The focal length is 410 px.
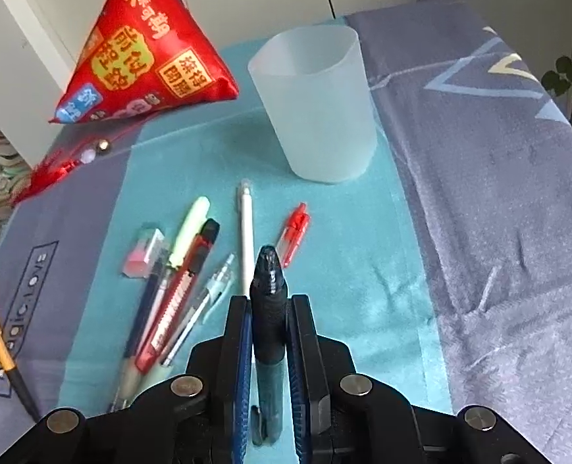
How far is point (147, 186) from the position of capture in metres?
0.36

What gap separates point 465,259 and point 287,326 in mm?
155

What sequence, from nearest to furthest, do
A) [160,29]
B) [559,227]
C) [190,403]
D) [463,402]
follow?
[190,403] < [463,402] < [559,227] < [160,29]

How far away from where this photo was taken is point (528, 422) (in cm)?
15.8

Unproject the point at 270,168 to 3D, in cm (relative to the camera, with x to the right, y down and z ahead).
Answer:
(-1.2, -5.2, 32.7)

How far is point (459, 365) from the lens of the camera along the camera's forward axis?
18.8cm

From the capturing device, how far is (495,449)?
0.06 m

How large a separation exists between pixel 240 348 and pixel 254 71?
0.654 ft

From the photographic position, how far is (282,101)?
247mm

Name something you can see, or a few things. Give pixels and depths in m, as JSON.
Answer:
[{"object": "dark blue-black pen", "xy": [268, 331], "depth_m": 0.115}, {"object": "red tassel", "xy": [53, 174], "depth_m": 0.424}, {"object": "frosted plastic cup", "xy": [317, 104], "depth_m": 0.241}, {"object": "pink-green eraser", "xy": [141, 252], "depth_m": 0.294}, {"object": "red pyramid-shaped pouch", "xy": [141, 48], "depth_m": 0.360}]

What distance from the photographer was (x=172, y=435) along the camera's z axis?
0.07 m

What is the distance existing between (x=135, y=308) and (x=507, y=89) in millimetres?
350

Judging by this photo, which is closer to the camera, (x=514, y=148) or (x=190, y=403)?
(x=190, y=403)

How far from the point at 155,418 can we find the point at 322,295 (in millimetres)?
179

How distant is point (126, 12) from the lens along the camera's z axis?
345 mm

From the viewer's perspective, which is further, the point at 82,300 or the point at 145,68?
the point at 145,68

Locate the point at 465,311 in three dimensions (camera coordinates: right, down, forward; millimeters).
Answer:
(98, 45, 205)

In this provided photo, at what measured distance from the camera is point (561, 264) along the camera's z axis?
0.20 meters
